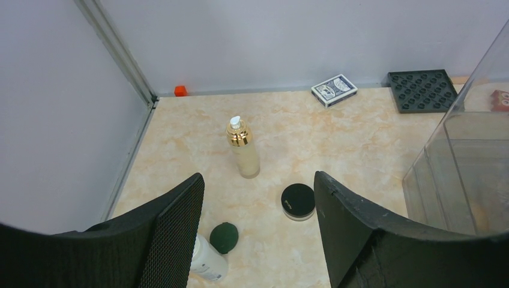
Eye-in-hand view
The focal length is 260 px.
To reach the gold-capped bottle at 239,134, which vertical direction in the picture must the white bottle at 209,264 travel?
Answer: Up
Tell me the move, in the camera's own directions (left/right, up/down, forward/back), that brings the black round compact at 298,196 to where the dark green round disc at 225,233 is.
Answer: Left: 12.9 cm; down: 6.5 cm; back: 0.3 cm
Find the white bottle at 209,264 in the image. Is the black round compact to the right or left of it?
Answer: Right
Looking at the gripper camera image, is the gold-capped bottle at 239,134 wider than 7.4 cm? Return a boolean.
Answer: False
